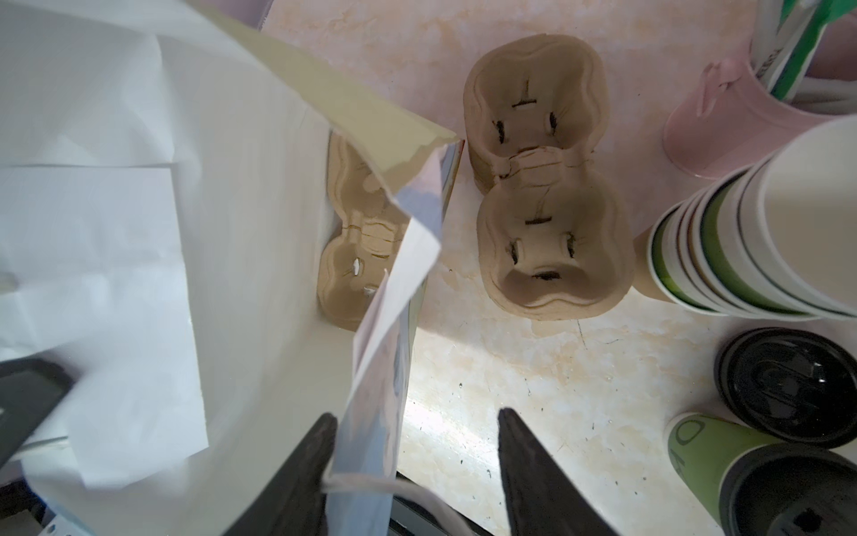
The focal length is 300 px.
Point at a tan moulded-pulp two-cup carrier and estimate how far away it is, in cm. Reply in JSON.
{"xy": [551, 220], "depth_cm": 25.6}
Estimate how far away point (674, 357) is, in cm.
30.5
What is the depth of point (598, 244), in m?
0.227
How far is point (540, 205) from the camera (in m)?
0.249
